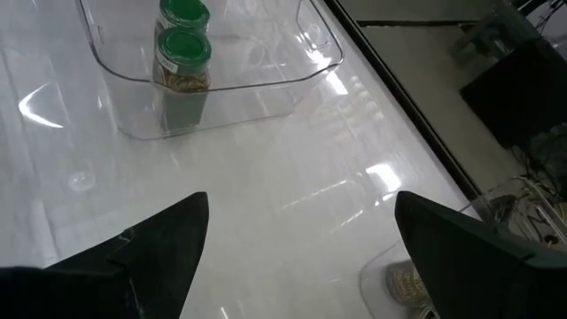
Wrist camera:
The distance between the lens and the spot at pixel (72, 154) is 27 centimeters.
The depth of the spot at pixel (79, 131) is 29 centimeters.
The estimated depth of the spot at pixel (562, 198) from the camera is 226 centimeters.
The direct distance between the spot at pixel (175, 266) and the spot at pixel (562, 198) works out to 314 centimeters.
The distance between the lens and the spot at pixel (175, 266) is 8 centimeters.
The difference in camera distance, the spot at pixel (554, 203) minus the spot at pixel (63, 168), is 191 centimeters.
